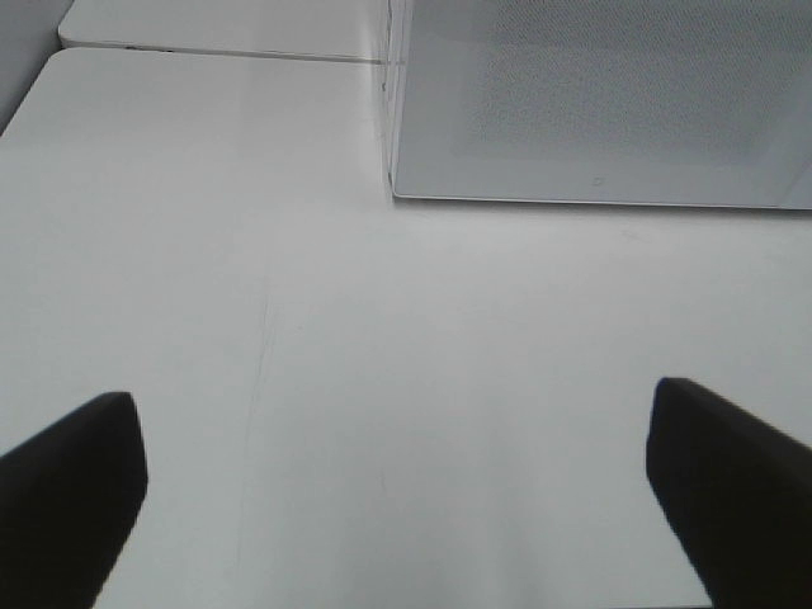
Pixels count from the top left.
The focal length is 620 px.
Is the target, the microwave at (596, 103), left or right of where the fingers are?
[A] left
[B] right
B
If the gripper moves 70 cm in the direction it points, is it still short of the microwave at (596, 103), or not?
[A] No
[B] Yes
A
